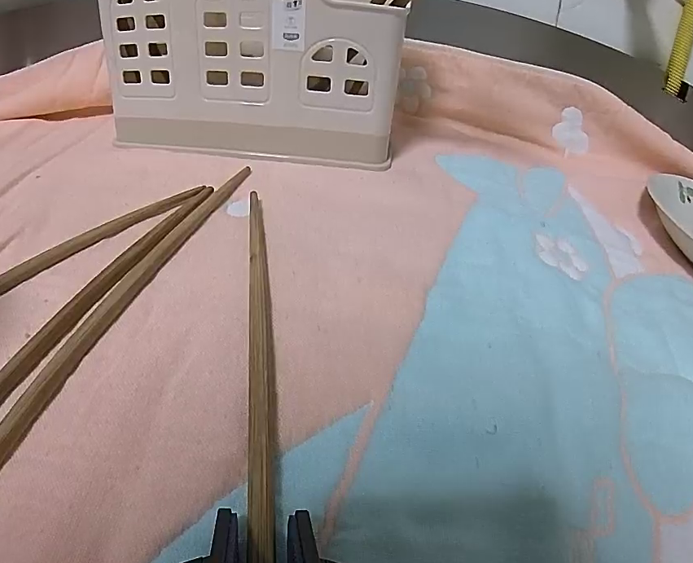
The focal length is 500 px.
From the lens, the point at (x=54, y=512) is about 108 mm away.
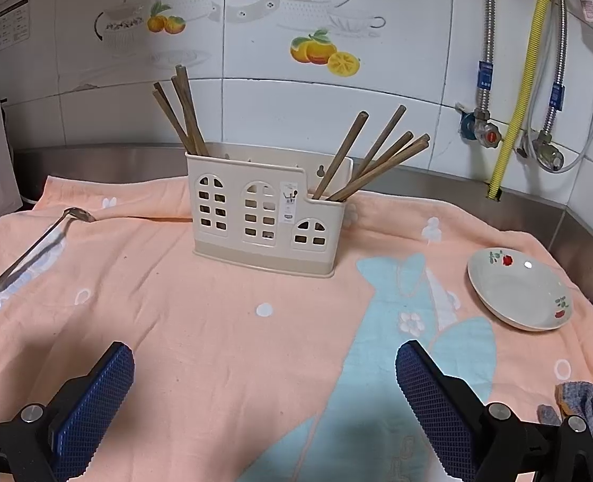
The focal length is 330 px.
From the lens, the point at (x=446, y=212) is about 482 mm away.
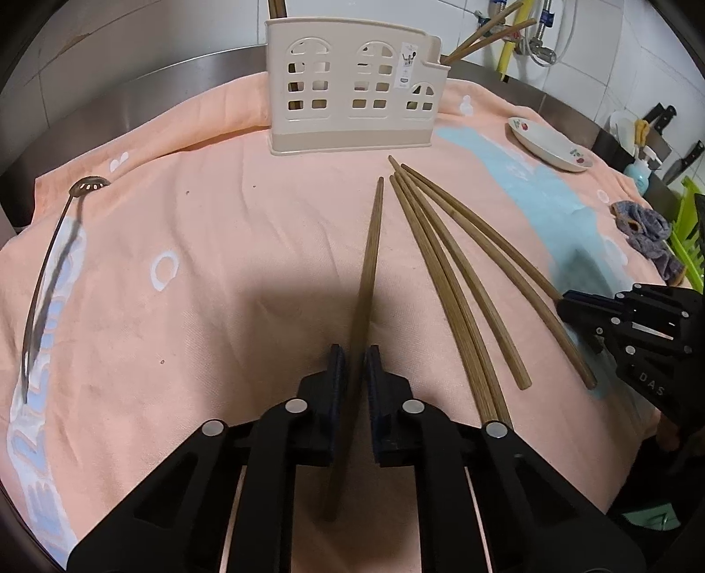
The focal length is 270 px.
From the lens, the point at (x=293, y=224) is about 179 mm away.
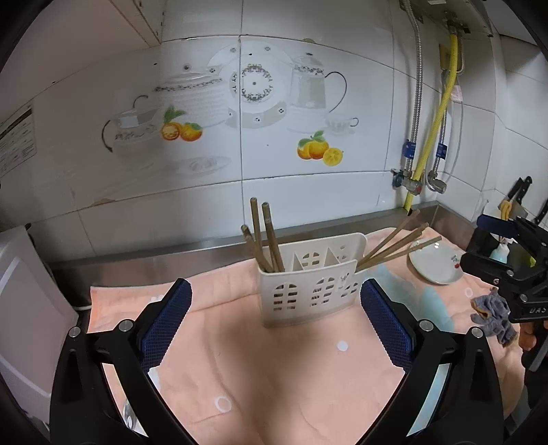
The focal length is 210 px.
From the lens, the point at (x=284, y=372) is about 268 mm away.
